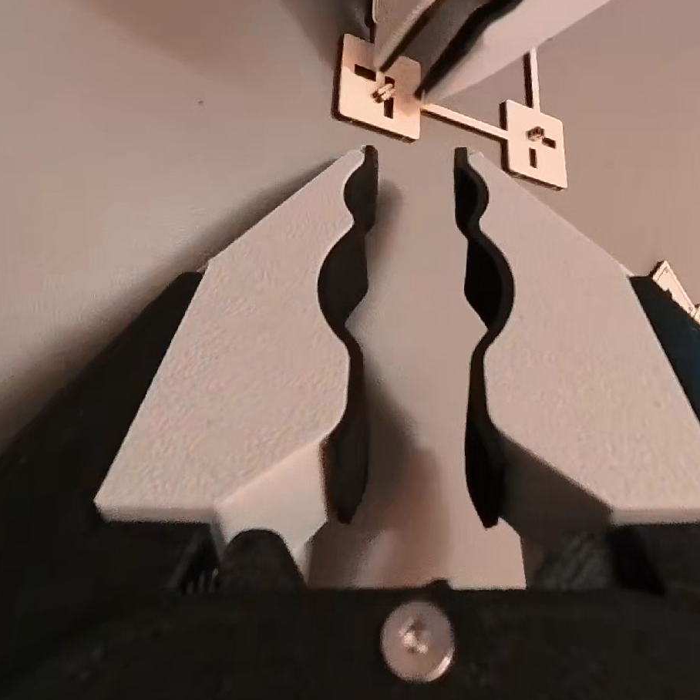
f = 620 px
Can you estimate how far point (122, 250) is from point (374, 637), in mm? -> 96
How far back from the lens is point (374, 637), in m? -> 0.057
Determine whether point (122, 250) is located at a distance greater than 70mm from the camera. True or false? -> true
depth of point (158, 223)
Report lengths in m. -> 0.131
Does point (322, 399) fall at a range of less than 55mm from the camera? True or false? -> false
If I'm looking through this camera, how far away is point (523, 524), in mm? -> 80
